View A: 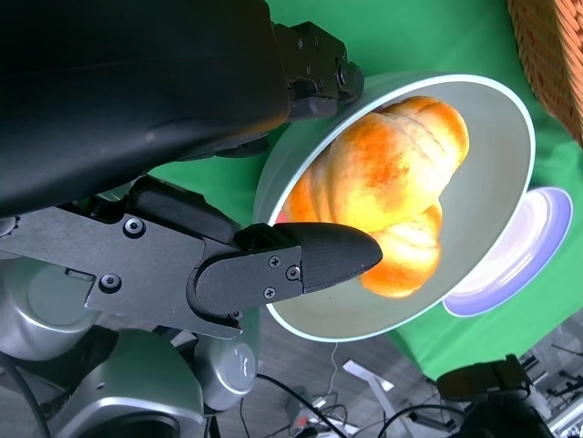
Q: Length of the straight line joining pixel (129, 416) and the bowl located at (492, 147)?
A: ~36.6 centimetres
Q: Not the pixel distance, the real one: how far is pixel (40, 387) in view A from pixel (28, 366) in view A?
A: ~2.1 centimetres
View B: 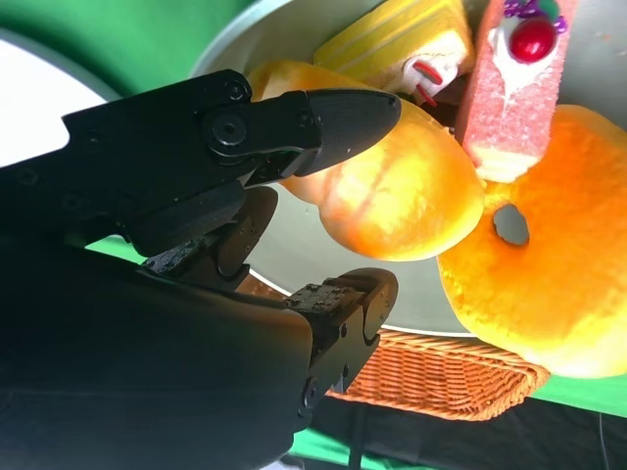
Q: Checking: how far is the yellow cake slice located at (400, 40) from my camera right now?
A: ~14.2 centimetres
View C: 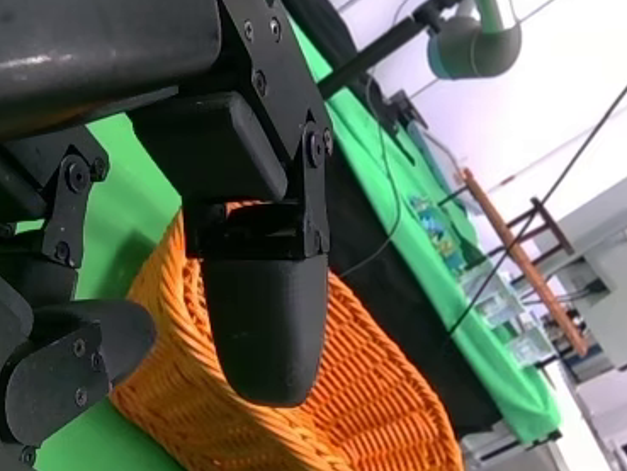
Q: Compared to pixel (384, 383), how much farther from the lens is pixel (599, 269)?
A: ~104.4 centimetres
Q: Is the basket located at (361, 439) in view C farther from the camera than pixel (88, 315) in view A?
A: yes
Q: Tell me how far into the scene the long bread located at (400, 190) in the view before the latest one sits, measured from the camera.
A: ~12.3 centimetres
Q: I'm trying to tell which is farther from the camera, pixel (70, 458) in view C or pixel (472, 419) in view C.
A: pixel (472, 419) in view C
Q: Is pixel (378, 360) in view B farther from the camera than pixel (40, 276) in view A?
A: yes
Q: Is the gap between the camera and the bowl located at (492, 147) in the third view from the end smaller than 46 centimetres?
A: yes
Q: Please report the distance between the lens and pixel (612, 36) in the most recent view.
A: ~193.7 centimetres
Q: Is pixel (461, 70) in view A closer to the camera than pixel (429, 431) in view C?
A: yes
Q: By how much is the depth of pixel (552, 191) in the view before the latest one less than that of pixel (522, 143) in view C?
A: 190.0 centimetres
